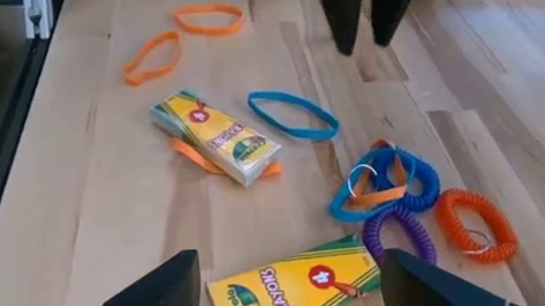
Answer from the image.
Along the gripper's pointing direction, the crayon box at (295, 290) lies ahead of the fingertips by 10.8 cm.
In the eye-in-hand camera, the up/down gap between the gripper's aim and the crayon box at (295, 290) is 8.0 cm down.
